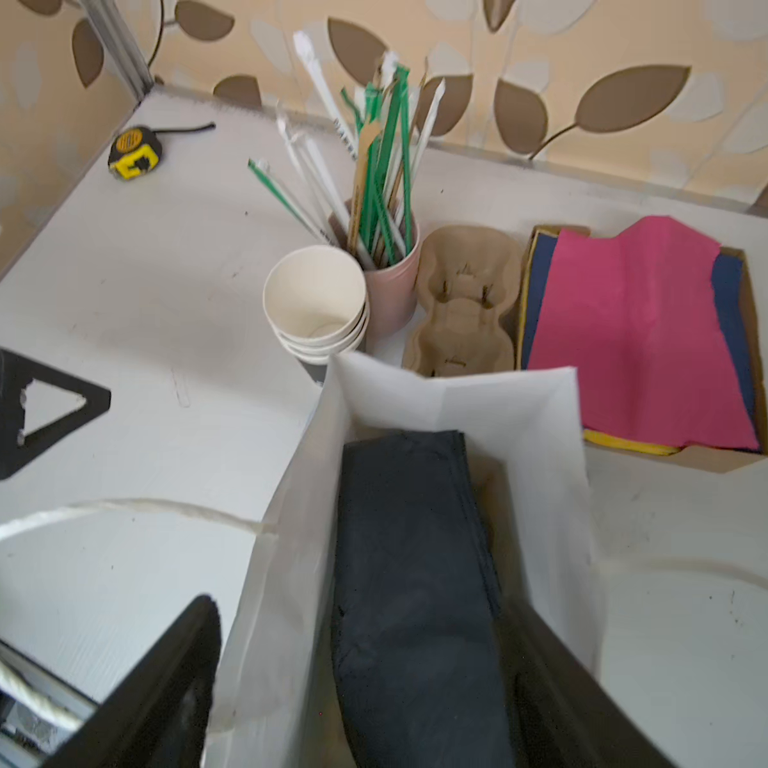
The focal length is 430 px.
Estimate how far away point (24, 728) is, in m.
0.38
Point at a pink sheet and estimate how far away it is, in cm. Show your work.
Position in the image: (627, 324)
Opposite edges: (615, 237), (649, 442)
Size in the image = sqrt((649 - 615)^2 + (442 - 237)^2) = 208 px
True size ≈ 20.6 cm
Distance from the camera = focal length * true size / size in the image = 430 * 20.6 / 208 = 42.6 cm
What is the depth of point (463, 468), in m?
0.23
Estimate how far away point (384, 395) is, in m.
0.22
